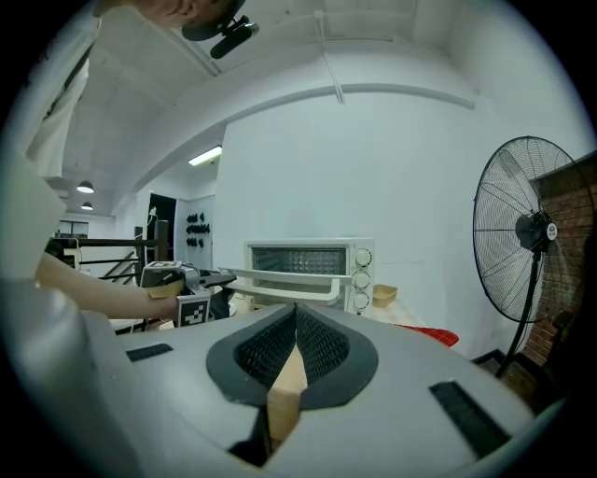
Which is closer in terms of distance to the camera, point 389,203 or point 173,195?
point 389,203

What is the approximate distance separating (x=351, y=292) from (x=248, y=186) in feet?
2.893

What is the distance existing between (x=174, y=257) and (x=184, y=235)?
0.710 meters

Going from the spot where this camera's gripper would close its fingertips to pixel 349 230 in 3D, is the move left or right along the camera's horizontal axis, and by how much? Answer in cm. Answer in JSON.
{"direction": "right", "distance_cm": 27.2}

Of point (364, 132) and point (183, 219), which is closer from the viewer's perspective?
point (364, 132)

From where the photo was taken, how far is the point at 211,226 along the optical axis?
3402mm

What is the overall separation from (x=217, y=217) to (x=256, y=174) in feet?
1.448

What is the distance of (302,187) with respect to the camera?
797 millimetres

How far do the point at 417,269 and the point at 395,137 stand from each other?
2.508 feet

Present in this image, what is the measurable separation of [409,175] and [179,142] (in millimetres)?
2266

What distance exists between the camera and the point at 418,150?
60.5cm

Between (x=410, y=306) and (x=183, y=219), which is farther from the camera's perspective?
(x=183, y=219)

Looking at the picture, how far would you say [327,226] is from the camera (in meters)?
0.750

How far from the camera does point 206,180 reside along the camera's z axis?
10.830ft

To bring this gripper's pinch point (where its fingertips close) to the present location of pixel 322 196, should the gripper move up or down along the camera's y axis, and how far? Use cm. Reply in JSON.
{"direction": "up", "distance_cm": 26.9}

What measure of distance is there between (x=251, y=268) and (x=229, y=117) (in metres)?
1.355

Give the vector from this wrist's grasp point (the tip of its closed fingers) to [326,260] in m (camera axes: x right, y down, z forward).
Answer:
(0.135, 0.059, 0.524)

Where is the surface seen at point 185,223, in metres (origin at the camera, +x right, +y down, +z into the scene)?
(-3.502, -0.364, 3.660)

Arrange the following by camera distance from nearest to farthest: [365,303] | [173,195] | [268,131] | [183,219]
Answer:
[365,303] → [268,131] → [173,195] → [183,219]

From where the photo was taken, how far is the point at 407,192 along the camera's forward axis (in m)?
0.632

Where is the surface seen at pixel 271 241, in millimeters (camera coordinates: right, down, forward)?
(-85, 19, 439)

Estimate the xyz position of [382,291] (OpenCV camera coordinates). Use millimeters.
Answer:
(397, 267, 586)

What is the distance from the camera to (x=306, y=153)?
0.797 m

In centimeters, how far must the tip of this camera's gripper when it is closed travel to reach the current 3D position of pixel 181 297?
15.2

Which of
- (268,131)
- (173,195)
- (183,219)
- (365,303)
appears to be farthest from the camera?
(183,219)

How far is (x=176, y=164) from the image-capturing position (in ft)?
9.172

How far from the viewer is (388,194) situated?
0.663 meters
